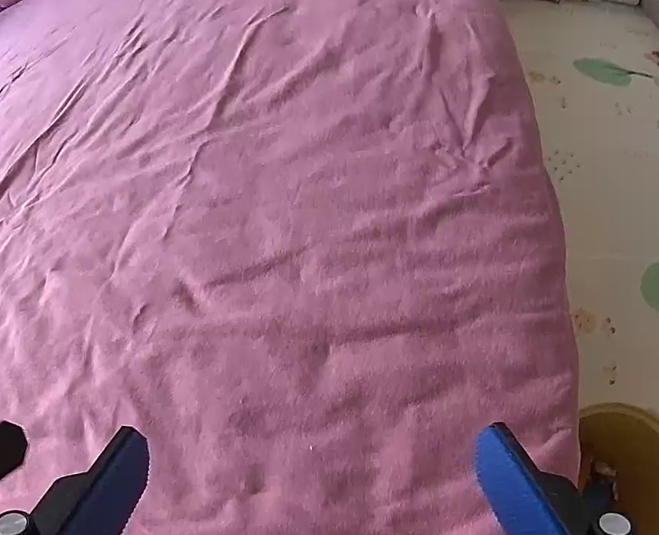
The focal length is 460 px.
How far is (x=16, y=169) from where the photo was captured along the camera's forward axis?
59.1 centimetres

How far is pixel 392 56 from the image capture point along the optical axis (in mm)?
528

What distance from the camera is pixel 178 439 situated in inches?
13.56

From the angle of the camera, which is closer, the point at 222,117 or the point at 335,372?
the point at 335,372

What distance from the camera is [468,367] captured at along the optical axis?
34.0 cm

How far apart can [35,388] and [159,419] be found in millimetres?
164

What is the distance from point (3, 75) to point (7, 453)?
3.586 feet

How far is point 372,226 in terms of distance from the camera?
0.414m

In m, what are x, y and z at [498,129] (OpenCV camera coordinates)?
(0.181, -0.150, 0.459)

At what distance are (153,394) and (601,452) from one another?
701 millimetres

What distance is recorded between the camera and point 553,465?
293 mm

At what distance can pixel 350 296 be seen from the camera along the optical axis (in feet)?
1.257

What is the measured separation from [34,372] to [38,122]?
468mm

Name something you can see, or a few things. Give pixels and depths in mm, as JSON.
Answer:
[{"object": "pink bed", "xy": [239, 213], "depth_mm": 449}]

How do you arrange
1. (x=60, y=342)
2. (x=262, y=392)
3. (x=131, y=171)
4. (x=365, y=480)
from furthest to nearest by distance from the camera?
(x=131, y=171) → (x=60, y=342) → (x=262, y=392) → (x=365, y=480)

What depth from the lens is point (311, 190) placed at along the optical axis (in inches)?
17.57

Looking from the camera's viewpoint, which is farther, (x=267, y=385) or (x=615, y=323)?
(x=615, y=323)

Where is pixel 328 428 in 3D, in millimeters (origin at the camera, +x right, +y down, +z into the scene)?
(0, 120, 331)
